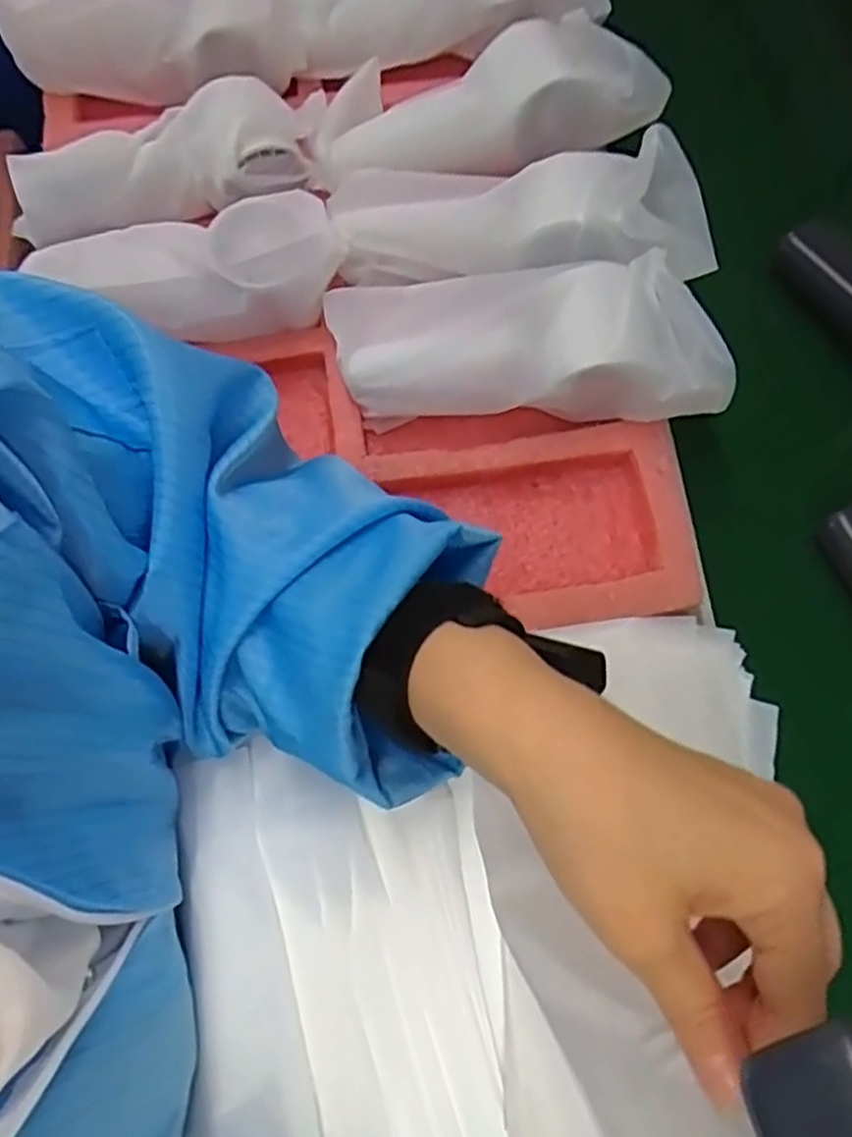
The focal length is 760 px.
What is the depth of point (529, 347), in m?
0.366
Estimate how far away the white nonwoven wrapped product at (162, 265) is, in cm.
40.6
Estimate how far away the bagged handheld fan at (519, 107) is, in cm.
42.1
